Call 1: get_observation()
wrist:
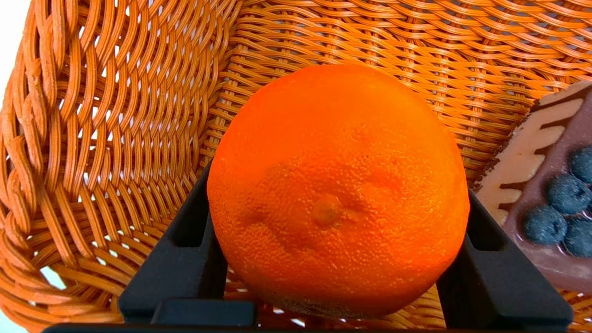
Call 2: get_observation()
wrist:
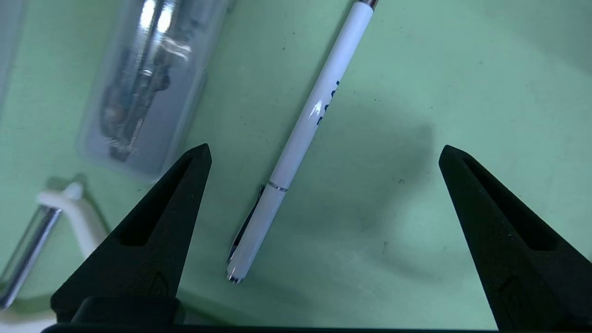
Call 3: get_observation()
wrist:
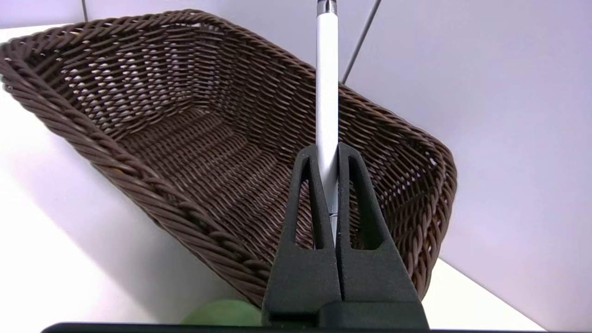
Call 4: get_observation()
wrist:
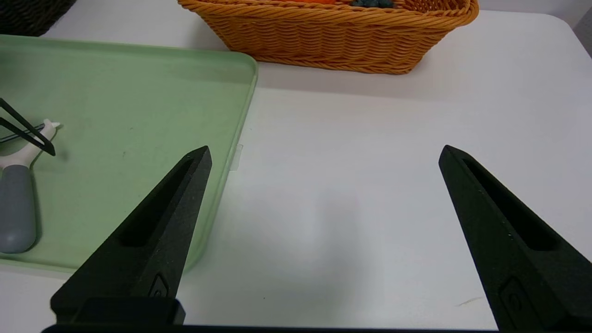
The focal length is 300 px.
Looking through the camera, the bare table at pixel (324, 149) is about 11.6 inches away.
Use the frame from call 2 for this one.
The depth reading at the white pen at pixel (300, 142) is 5.3 inches.
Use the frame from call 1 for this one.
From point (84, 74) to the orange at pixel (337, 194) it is 3.9 inches.
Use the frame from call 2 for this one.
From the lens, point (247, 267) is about 5.6 inches away.
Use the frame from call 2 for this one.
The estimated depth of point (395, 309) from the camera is 5.9 inches.
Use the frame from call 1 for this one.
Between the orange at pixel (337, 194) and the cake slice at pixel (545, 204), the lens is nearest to the orange.
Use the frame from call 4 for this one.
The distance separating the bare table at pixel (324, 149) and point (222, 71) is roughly 6.5 inches.
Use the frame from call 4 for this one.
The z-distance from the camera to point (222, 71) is 14.1 inches.
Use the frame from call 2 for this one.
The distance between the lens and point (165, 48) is 5.1 inches.
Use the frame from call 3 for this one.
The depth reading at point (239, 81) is 13.3 inches.
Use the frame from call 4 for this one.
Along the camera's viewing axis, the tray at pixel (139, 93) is 13.4 inches out.
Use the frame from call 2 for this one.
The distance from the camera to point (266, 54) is 5.2 inches.
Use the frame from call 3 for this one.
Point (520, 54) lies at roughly 8.6 inches from the camera.
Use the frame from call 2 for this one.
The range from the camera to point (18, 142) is 5.0 inches.
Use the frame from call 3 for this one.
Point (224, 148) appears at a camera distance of 13.5 inches.
